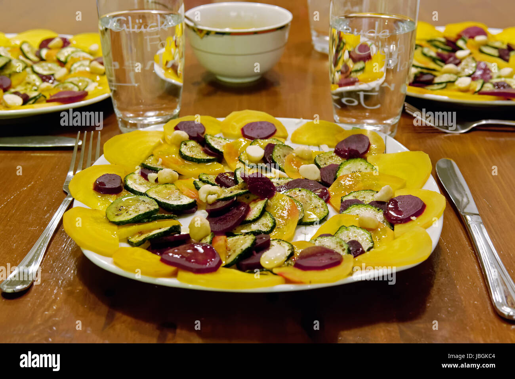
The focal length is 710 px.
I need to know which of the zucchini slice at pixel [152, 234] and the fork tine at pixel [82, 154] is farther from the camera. The fork tine.
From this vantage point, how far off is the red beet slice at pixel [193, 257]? About 0.460 m.
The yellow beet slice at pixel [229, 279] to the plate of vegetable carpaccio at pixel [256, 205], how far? About 0.093 m.
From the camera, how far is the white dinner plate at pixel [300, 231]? About 0.521 m.
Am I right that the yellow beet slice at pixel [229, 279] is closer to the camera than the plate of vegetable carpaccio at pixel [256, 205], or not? Yes.
